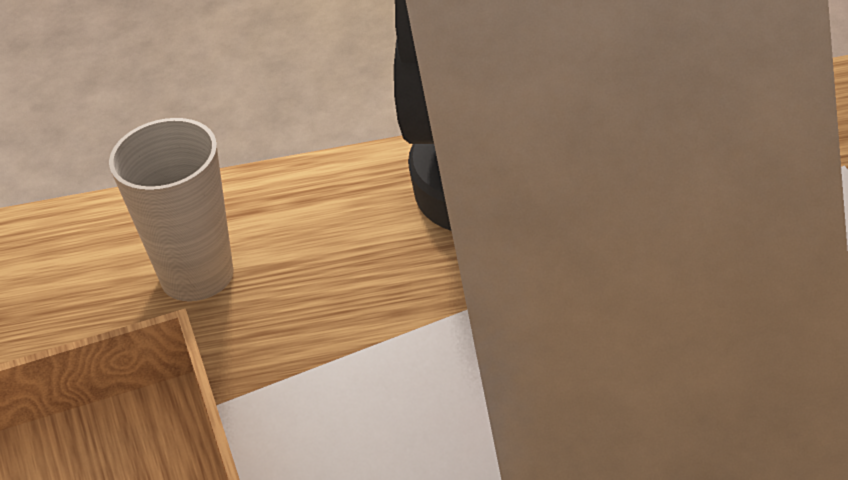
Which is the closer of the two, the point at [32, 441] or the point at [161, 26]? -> the point at [32, 441]
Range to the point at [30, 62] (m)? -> 3.82m
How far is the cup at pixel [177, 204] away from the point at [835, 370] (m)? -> 0.51m
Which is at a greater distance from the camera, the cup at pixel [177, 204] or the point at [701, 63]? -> the cup at pixel [177, 204]
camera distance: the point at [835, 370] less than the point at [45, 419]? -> yes
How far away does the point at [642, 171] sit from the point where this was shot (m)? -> 1.55m
